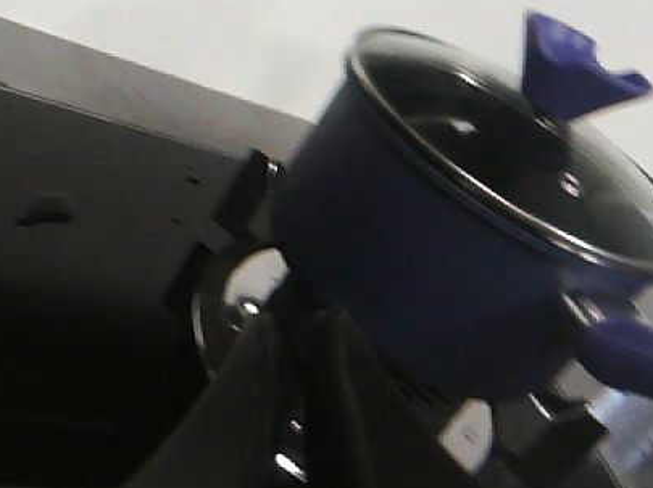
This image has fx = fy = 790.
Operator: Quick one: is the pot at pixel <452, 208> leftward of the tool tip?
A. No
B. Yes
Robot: A
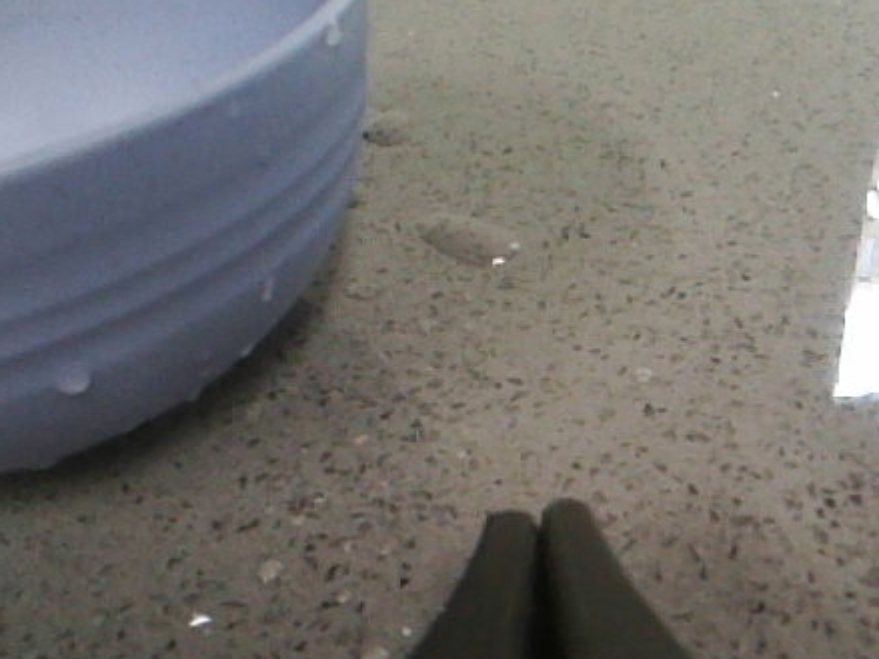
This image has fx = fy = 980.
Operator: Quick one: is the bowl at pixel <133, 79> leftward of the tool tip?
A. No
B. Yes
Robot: B
